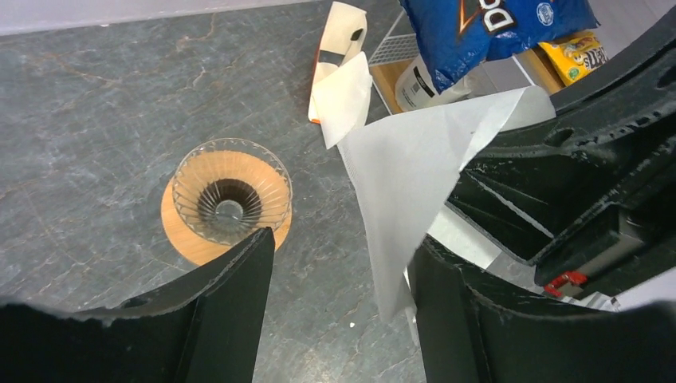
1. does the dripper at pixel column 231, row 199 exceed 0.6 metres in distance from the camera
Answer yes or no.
No
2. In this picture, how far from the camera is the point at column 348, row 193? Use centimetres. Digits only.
55.6
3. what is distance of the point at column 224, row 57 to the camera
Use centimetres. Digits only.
55.8
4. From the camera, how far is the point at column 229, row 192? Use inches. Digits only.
13.4
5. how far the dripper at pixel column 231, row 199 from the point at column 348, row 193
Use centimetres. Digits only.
24.6
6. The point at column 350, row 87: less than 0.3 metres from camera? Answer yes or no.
No
